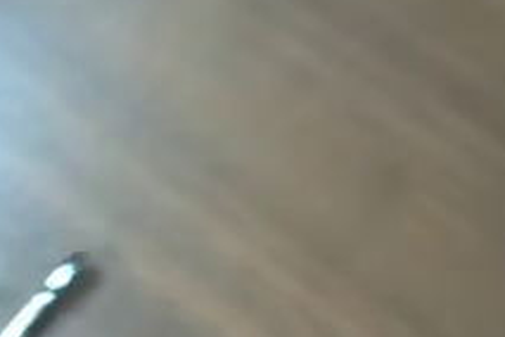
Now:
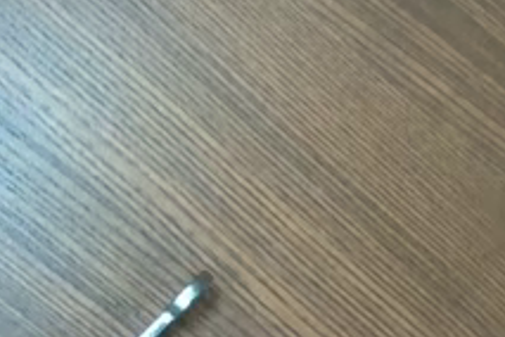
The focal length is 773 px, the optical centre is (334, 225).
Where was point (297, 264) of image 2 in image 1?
[177, 239]
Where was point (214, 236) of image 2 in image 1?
[89, 215]
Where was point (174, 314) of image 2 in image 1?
[52, 295]
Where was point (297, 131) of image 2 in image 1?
[169, 109]
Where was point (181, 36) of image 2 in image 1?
[45, 23]
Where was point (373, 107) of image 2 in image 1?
[245, 82]
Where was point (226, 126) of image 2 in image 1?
[97, 109]
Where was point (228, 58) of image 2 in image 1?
[95, 41]
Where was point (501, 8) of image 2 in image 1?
out of view
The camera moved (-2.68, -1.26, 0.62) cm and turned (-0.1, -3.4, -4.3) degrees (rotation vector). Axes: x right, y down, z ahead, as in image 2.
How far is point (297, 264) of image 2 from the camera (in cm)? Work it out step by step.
Same point in image 1: (177, 239)
Lens distortion: small
With the camera's turn undone = (177, 239) rotated by (0.1, 3.4, 4.3) degrees = (224, 228)
Disparity in x = 224 - 297 = -73 px
Pixels from centre = 224 - 334 = -110 px
Depth = (focal length * move right - pixels from centre * move ahead) / disparity = (773 * (-2.68) - (-110) * 0.62) / (-73) = (-2071.64 - (-68.2)) / (-73) = -2003.44 / (-73) = 27.4 cm
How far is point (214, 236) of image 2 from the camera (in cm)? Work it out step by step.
Same point in image 1: (89, 215)
Lens distortion: small
With the camera's turn undone = (89, 215) rotated by (0.1, 3.4, 4.3) degrees = (140, 197)
Disparity in x = 140 - 214 = -74 px
Pixels from centre = 140 - 334 = -194 px
Depth = (focal length * move right - pixels from centre * move ahead) / disparity = (773 * (-2.68) - (-194) * 0.62) / (-74) = (-2071.64 - (-120.28)) / (-74) = -1951.36 / (-74) = 26.4 cm
